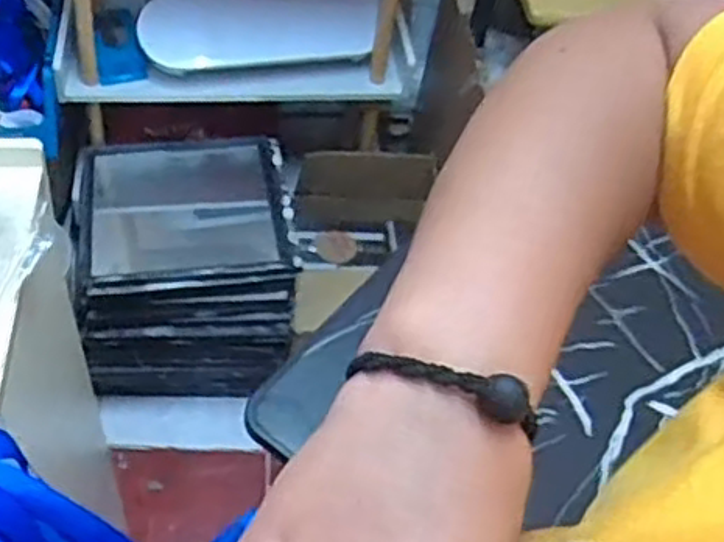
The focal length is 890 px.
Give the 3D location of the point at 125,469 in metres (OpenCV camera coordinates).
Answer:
(-0.410, 0.345, 1.518)

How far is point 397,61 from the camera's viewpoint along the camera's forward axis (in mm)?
1640

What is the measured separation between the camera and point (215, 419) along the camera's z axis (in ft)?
5.26

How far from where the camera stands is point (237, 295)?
1.46 m

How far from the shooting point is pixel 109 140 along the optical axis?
62.13 inches

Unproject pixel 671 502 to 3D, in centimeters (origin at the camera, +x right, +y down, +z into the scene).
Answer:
(8.7, 6.6, 28.2)

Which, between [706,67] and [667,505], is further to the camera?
[706,67]

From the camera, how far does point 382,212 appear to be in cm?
178.9

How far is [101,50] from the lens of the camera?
1497 millimetres

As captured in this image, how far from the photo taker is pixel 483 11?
59.57 inches

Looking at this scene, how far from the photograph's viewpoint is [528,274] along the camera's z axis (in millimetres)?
318

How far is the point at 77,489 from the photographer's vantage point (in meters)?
1.41

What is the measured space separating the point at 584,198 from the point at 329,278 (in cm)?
130.7

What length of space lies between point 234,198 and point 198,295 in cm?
31.4

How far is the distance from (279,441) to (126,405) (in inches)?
33.45

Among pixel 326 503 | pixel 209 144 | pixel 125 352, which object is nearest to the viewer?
pixel 326 503

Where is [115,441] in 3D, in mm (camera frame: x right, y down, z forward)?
(-429, 299, 1522)

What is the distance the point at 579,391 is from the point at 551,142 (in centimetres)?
55.6

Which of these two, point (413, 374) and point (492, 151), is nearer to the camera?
point (413, 374)

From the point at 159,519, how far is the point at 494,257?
1.27m

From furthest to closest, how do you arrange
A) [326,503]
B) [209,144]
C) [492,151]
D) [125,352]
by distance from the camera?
[209,144] > [125,352] > [492,151] > [326,503]

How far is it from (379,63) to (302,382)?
37.61 inches
